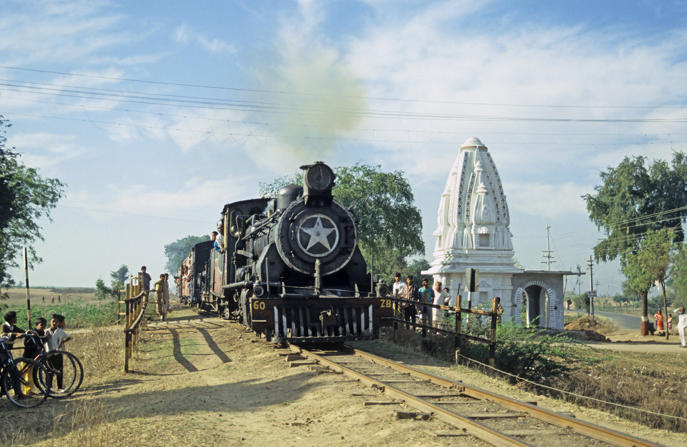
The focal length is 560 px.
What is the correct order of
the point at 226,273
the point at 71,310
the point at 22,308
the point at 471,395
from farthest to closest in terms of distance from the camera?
the point at 22,308 > the point at 71,310 > the point at 226,273 > the point at 471,395

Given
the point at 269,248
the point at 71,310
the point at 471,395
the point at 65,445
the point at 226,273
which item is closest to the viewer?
the point at 65,445

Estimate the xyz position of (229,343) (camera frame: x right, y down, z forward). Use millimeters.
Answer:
(-2640, 2774, 12859)

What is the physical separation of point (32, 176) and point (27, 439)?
34.3m

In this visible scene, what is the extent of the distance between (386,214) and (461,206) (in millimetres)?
5827

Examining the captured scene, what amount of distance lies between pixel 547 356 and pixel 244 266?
772cm

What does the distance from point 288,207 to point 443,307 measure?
12.4 feet

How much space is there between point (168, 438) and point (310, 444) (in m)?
1.39

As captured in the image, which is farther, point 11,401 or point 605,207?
point 605,207

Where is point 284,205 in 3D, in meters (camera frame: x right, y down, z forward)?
(-1.37, -0.43, 13.02)

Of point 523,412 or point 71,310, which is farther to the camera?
point 71,310

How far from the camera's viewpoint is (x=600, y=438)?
511 centimetres

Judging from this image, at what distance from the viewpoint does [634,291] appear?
3422 centimetres

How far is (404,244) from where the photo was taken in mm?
35531

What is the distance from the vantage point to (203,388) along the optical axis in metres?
8.22

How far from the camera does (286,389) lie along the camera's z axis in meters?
7.81

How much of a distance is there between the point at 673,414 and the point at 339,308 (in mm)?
6022

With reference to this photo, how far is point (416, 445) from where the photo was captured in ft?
16.5

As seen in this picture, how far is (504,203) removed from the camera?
97.0ft

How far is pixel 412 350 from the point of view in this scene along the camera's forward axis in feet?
39.8

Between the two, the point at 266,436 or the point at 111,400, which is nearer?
the point at 266,436

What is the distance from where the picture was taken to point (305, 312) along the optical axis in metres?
10.8

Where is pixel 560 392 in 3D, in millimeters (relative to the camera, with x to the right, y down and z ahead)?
(4349, 3400, 11172)
